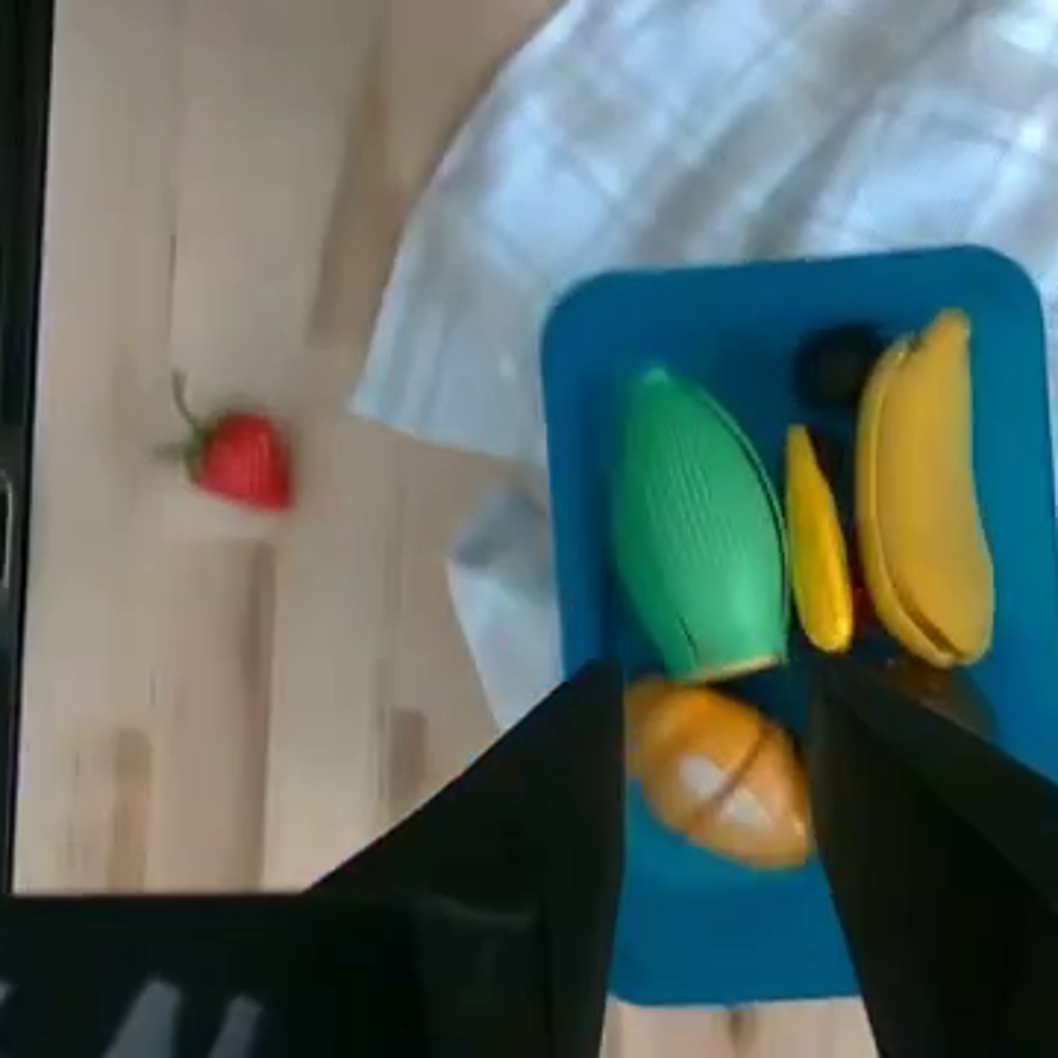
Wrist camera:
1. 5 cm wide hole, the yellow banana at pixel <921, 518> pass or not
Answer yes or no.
yes
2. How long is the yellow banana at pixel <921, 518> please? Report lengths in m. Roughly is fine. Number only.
0.09
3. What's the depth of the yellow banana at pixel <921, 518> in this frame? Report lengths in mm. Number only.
268
